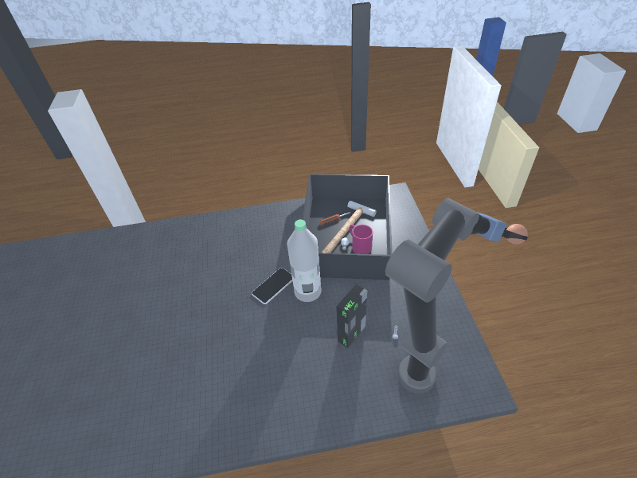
> Of the box at (351, 315) and point (576, 246), which lies nearer to the camera?
Between point (576, 246) and the box at (351, 315), the nearer to the camera turns out to be the box at (351, 315).
> Report the depth value at the ball at (518, 231). [m] No need to be exact.
In this image, the depth of the ball at (518, 231) is roughly 1.2 metres.
> Estimate how far from the lens point (313, 288) is. [m] No need to be exact.
The z-distance from the camera to point (313, 288) is 1.3 metres.
> Find the depth of point (160, 229). [m] No need to be exact.
In this image, the depth of point (160, 229) is roughly 1.6 metres.
> The bottle at (304, 263) closer than 2 metres to the lens?
yes
> Can you tell how far the phone at (272, 286) is from the camera, in m? No need to be exact.
The camera sees the phone at (272, 286) at a depth of 1.4 metres.
